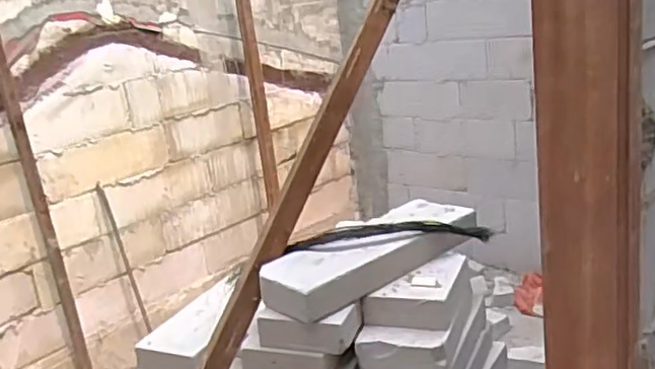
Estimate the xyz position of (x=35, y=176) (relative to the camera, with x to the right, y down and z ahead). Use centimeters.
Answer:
(-109.3, -2.9, 242.5)

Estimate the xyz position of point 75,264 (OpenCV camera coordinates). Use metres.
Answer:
(-1.020, 0.322, 2.618)

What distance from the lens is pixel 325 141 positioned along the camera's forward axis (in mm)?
1531

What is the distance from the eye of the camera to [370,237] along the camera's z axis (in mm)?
1548

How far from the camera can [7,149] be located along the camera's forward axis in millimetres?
2353

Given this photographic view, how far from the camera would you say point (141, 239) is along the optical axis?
285.4cm

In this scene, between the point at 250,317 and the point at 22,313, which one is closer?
the point at 250,317

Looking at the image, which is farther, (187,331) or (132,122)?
(132,122)

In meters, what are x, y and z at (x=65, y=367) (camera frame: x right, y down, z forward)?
(-1.061, 0.741, 2.618)

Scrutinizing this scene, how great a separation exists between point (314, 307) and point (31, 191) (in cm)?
154.6

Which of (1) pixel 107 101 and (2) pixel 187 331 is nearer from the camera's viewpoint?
(2) pixel 187 331

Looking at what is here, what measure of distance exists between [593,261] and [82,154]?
87.66 inches

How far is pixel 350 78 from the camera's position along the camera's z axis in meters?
1.532

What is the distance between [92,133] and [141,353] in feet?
3.992

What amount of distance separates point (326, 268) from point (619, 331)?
2.420ft

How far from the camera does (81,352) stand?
2.671 m

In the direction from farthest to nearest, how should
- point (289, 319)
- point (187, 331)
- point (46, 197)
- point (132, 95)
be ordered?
point (132, 95)
point (46, 197)
point (187, 331)
point (289, 319)

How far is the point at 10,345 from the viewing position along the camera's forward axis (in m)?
2.488

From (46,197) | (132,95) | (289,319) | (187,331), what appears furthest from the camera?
(132,95)

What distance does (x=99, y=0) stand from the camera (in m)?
2.570

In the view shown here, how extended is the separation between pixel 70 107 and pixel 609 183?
224.0 cm

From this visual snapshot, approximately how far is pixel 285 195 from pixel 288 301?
270 mm

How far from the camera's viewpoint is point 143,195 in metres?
2.831
